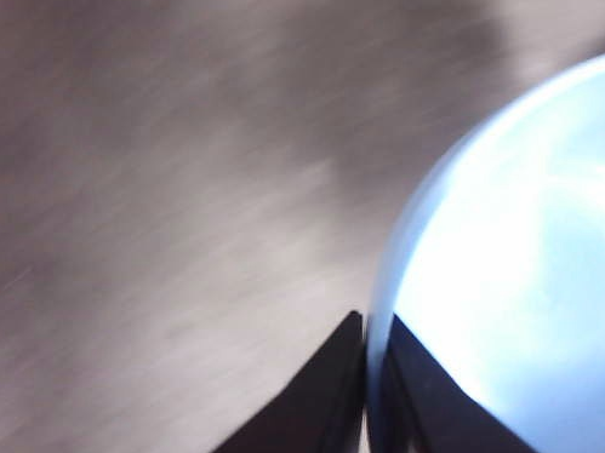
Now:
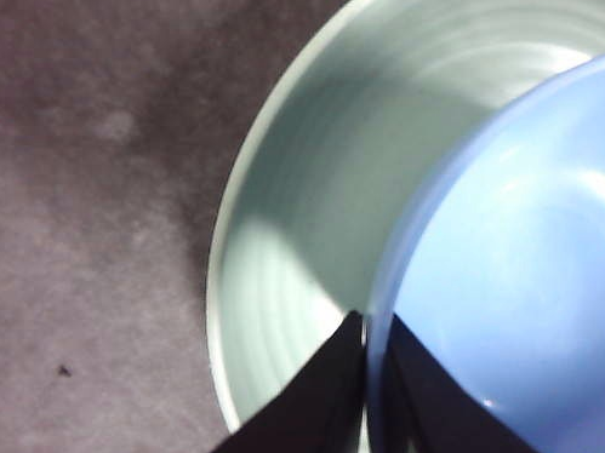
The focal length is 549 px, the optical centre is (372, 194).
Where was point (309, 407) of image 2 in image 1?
on the gripper
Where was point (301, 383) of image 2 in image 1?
on the gripper
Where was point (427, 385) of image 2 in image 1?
on the gripper
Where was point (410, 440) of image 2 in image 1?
on the gripper
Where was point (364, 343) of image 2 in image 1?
on the gripper
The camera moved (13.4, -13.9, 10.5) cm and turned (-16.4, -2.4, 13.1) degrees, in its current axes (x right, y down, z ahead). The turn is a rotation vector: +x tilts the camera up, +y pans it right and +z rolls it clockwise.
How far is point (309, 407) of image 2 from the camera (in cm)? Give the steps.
In image 1: it moves with the camera, so can't triangulate
Estimated depth ~ 8.2 cm
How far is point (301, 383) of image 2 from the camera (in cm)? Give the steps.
In image 1: it moves with the camera, so can't triangulate
Estimated depth ~ 8.9 cm
